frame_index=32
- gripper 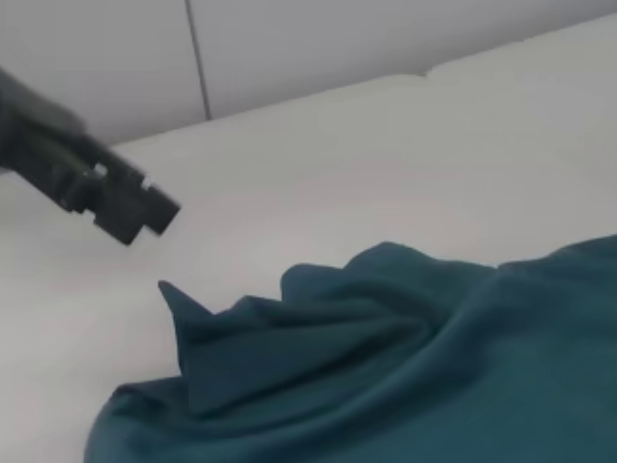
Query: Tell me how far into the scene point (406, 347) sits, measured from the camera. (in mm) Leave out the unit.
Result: 541
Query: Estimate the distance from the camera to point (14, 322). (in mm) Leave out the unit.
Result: 637
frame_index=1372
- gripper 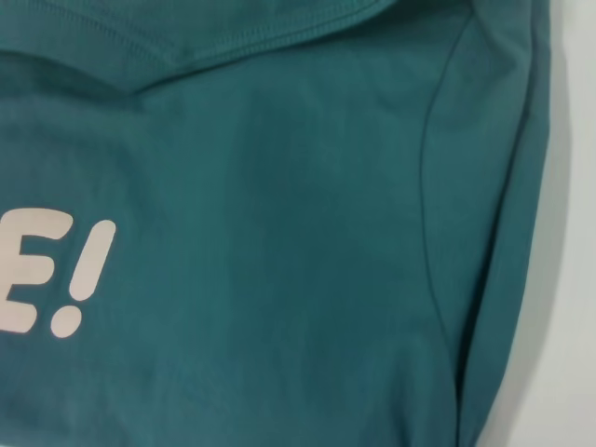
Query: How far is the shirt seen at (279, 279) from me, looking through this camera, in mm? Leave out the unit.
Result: 220
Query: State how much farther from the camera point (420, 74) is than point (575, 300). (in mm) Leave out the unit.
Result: 36
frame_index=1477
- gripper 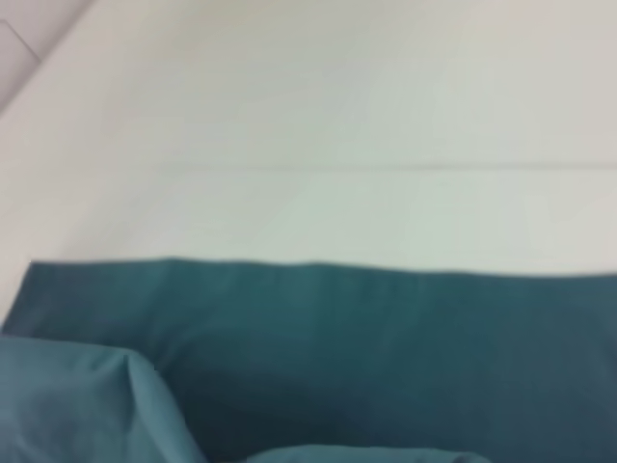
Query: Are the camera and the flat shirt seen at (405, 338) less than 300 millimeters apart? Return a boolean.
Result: false
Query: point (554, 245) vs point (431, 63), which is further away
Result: point (431, 63)
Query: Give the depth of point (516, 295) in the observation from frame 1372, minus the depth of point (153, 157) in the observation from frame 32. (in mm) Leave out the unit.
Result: -623
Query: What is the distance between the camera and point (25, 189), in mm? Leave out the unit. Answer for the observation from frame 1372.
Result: 256
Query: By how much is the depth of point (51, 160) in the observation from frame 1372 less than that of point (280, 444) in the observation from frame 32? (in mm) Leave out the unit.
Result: 229
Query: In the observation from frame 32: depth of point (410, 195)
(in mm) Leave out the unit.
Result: 716
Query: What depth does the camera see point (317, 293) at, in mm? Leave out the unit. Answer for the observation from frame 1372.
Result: 217
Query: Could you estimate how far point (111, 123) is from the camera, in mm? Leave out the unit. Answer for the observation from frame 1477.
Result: 726
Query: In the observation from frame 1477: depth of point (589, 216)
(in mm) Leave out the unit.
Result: 367
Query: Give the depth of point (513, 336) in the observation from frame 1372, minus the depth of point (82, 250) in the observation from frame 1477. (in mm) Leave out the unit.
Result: -379
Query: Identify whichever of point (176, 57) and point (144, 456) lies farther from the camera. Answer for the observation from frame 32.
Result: point (176, 57)
